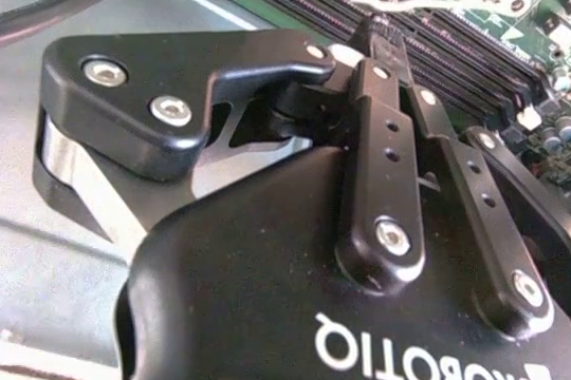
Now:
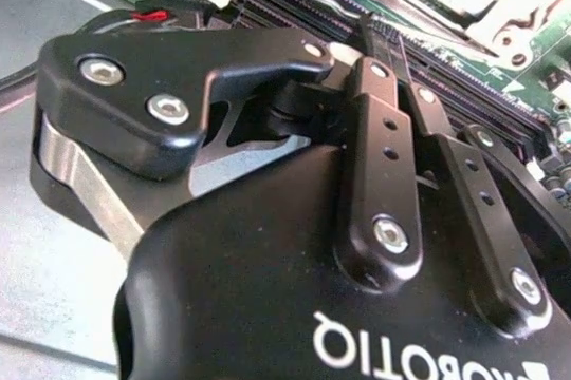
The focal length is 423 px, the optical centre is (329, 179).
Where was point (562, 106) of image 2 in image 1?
[557, 53]
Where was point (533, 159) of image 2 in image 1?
[530, 106]
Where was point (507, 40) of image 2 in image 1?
out of view
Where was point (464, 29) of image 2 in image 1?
out of view
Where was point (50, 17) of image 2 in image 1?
out of view
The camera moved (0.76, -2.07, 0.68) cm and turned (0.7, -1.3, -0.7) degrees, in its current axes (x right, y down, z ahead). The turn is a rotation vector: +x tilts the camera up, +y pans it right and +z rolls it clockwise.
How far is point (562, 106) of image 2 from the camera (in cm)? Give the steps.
Match in image 1: (557, 53)
Lens distortion: small
With the camera's turn undone = (557, 53) rotated by (-0.7, 1.3, 0.7) degrees = (570, 60)
Shift in y = 60 - 106 = -46 px
Pixels from centre = 60 - 179 = -119 px
Depth = (focal length * move down - pixels from centre * move ahead) / shift = (423 * (-2.07) - (-119) * 0.68) / (-46) = (-875.61 - (-80.92)) / (-46) = -794.69 / (-46) = 17.3 cm
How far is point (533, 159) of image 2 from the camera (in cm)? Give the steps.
Match in image 1: (530, 106)
Lens distortion: small
With the camera's turn undone = (530, 106) rotated by (-0.7, 1.3, 0.7) degrees = (542, 113)
Shift in y = 113 - 159 = -46 px
Pixels from centre = 113 - 179 = -66 px
Depth = (focal length * move down - pixels from centre * move ahead) / shift = (423 * (-2.07) - (-66) * 0.68) / (-46) = (-875.61 - (-44.88)) / (-46) = -830.73 / (-46) = 18.1 cm
